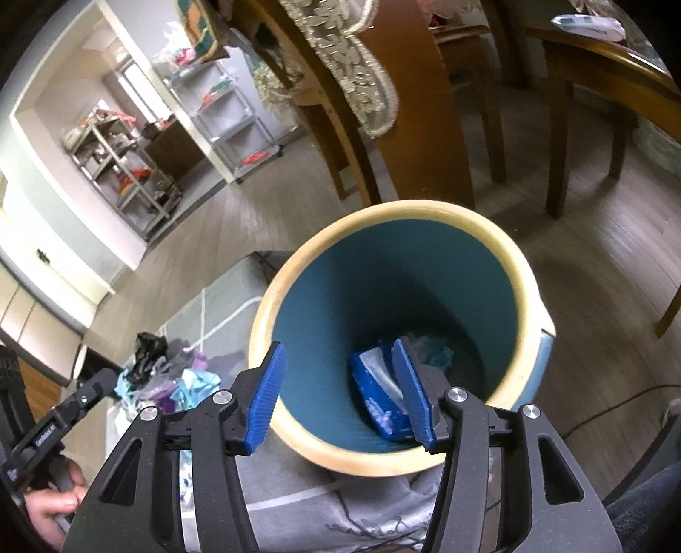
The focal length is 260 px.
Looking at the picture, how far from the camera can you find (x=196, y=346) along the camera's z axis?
333 millimetres

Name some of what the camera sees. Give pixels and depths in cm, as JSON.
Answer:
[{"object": "bin", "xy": [468, 221], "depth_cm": 21.8}, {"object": "blue wipes packet", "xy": [377, 394], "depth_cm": 29.1}]

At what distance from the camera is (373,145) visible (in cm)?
98.8

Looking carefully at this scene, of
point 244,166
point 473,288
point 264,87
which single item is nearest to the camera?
point 473,288

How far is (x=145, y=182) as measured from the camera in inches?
68.67

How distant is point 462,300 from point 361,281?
13.4 centimetres

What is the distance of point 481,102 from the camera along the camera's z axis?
16.74 inches

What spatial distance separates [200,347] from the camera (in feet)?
1.078

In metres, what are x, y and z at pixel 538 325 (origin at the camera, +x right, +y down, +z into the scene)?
(0.131, 0.029, 0.137)

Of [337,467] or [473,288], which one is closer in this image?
[337,467]

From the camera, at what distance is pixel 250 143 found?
1.436 m

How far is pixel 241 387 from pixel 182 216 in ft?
6.923

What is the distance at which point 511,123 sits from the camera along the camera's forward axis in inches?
27.89

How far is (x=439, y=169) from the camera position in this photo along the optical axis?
30.6 centimetres

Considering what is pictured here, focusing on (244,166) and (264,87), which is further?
(244,166)

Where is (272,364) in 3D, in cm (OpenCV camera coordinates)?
(-2.8, 3.4, 10.0)

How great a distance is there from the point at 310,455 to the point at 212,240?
3.826 feet

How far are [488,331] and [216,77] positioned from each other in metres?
1.766
